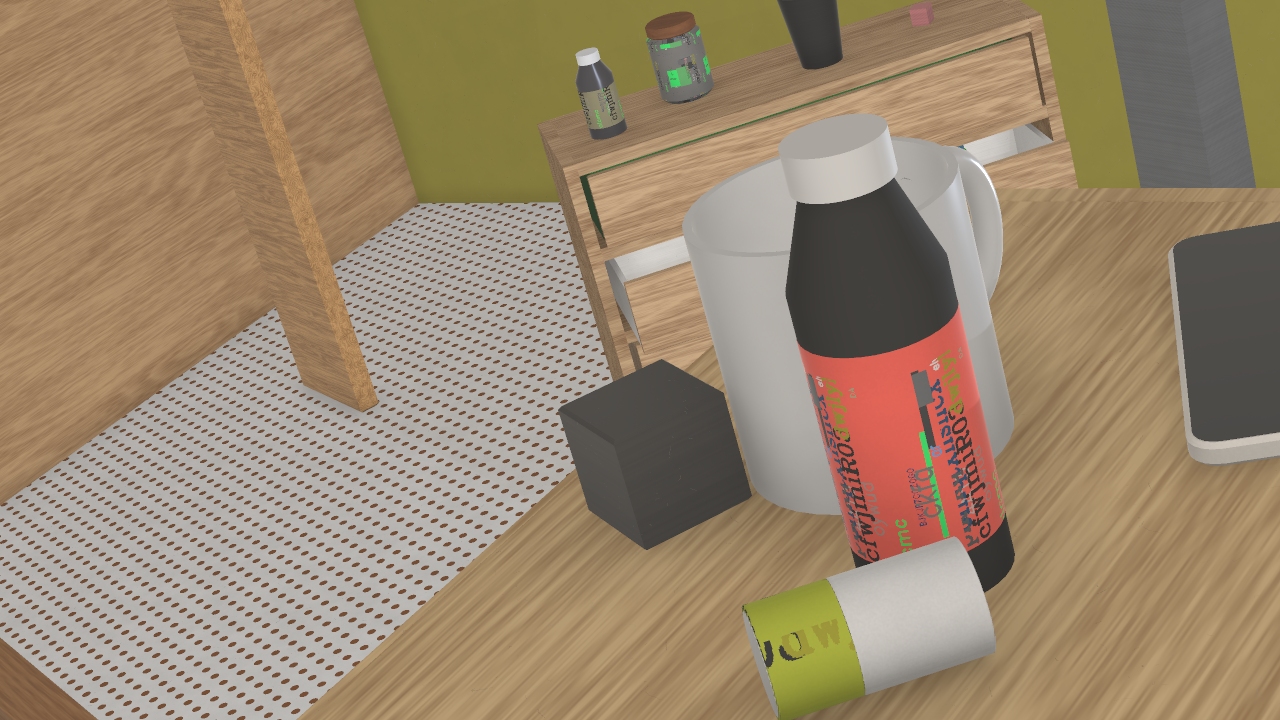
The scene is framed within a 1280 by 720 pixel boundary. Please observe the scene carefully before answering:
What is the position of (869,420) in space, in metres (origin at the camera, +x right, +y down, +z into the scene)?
(0.063, 0.016, 0.655)

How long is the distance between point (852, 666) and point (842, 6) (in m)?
3.69

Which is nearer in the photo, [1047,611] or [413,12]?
[1047,611]

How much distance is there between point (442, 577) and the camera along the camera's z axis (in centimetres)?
352.8

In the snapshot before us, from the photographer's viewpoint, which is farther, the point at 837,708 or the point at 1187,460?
the point at 1187,460

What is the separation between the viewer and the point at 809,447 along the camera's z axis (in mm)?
734

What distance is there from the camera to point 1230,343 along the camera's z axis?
2.486 ft

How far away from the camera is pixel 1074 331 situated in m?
0.81

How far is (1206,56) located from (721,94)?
0.63 metres

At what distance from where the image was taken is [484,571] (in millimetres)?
768

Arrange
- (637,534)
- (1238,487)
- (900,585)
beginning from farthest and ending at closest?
(637,534) → (1238,487) → (900,585)

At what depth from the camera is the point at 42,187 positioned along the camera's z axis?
167.06 inches

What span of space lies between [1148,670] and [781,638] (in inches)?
3.76

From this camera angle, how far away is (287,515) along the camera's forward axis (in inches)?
151.76

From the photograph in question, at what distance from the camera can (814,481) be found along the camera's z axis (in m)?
0.74

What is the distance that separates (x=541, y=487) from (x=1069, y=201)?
282.5 centimetres

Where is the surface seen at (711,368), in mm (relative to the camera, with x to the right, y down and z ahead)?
(26, 3, 862)

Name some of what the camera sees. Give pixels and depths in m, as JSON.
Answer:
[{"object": "block", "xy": [655, 453], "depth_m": 0.743}, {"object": "bottle", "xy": [887, 354], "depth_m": 0.645}]
